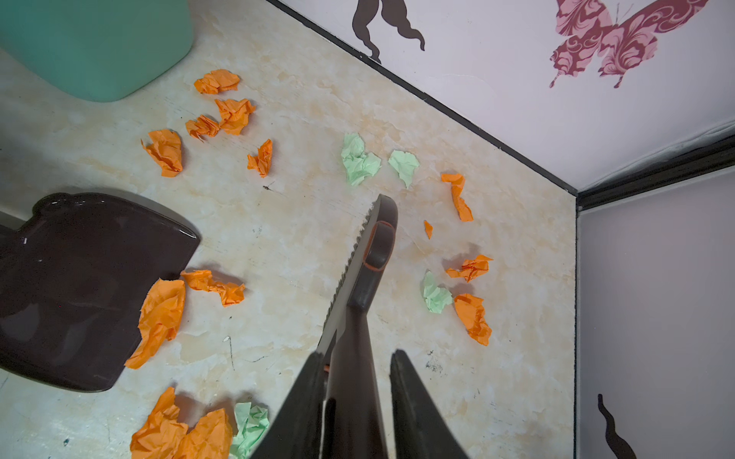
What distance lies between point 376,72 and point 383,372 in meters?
0.47

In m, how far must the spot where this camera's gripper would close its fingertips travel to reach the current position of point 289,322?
0.25

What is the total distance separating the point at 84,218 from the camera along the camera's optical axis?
0.922ft

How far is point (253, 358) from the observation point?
0.972 ft

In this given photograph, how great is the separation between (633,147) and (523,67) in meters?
0.27

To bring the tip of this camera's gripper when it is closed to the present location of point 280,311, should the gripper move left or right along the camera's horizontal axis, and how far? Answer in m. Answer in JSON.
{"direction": "left", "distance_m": 0.093}

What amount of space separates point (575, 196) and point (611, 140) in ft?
0.42

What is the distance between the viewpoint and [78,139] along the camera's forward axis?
0.991 ft

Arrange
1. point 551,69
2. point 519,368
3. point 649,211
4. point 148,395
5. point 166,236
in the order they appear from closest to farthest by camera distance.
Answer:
point 148,395 < point 166,236 < point 519,368 < point 551,69 < point 649,211

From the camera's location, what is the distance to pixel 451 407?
34.9 cm

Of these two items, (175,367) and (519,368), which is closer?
(175,367)

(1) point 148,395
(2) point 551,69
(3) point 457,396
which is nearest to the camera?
(1) point 148,395

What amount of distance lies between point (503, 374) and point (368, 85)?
493mm

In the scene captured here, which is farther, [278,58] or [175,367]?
[278,58]

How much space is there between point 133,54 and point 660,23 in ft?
2.21

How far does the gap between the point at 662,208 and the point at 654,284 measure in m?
0.14

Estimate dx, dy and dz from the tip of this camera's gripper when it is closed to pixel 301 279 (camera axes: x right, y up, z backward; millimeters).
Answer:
(-71, -24, -242)

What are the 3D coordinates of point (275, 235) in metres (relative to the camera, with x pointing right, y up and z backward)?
(-0.107, -0.022, -0.342)

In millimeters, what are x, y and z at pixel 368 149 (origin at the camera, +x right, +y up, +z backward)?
(19, 106, -426)

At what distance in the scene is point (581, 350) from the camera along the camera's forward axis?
1.626ft

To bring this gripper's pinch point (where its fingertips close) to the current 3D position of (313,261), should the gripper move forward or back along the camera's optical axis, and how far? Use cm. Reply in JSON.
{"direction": "forward", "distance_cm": 25.3}

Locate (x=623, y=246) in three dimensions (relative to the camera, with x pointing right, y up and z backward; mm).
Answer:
(521, -52, -504)

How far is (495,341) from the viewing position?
398mm

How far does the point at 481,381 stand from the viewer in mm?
373

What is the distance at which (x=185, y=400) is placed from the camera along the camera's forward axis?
0.878 feet

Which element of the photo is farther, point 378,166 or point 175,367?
point 378,166

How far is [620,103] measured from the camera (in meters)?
0.44
